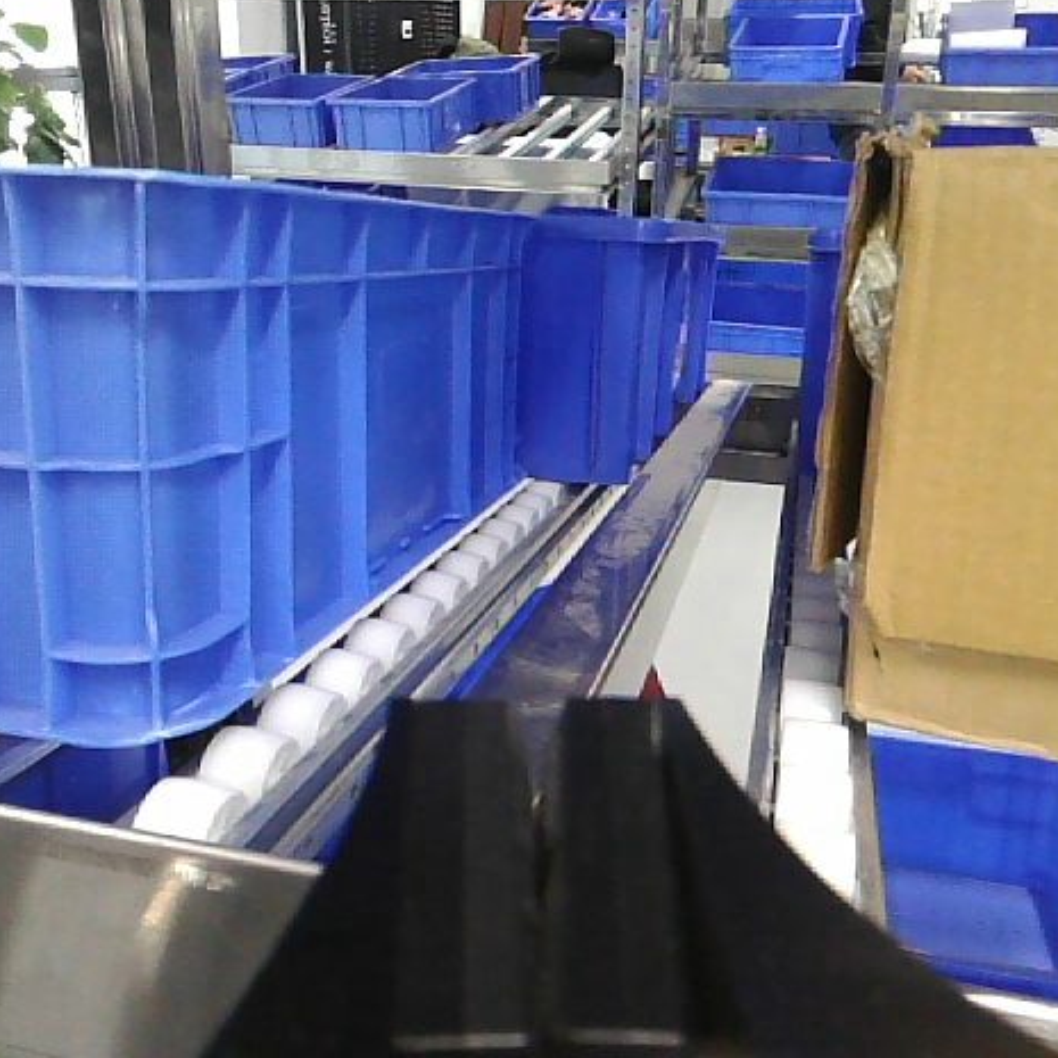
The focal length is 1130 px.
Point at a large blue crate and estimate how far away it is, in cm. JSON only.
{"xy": [137, 419], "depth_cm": 35.1}
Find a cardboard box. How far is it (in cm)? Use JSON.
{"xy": [1043, 478], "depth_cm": 39.2}
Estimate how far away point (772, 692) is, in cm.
47.4
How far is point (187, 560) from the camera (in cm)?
37.9
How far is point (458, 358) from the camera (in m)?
0.619
